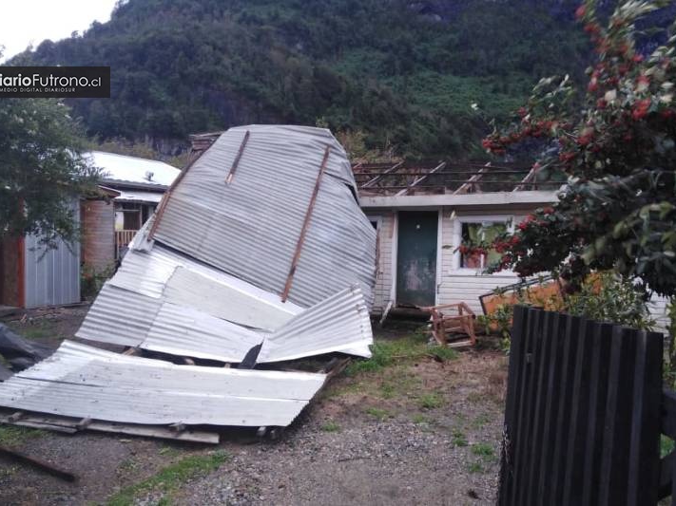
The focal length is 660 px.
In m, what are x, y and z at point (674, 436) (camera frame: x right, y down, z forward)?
(0.86, 0.47, 1.67)

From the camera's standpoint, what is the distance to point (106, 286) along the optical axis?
8.82 m

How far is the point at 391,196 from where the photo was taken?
44.0 ft

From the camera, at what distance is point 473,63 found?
56.4 metres

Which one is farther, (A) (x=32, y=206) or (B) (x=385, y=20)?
(B) (x=385, y=20)

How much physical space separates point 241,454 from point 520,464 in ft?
10.3

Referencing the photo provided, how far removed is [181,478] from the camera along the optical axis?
5.17 m

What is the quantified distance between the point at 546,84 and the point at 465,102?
46.1 metres

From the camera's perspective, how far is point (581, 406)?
226cm

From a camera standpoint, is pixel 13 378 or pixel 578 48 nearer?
pixel 13 378

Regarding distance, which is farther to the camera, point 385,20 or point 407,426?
point 385,20

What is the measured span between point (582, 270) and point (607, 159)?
0.55 meters

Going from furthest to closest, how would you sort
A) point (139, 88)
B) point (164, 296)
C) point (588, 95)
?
point (139, 88), point (164, 296), point (588, 95)

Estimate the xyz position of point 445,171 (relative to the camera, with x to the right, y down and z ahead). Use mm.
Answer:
(2296, -1746, 13982)

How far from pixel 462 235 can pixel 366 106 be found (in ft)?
108

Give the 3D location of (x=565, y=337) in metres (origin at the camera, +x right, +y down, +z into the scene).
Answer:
(0.88, 0.33, 2.53)

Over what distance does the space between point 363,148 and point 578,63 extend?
3032cm

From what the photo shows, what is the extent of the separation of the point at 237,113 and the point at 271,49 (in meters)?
9.70

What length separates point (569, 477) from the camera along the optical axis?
7.55 ft

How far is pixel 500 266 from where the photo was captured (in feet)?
10.8

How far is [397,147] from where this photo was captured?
37474 mm

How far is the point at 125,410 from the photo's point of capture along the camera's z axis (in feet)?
21.0

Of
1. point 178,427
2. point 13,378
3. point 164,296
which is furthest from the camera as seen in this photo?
point 164,296
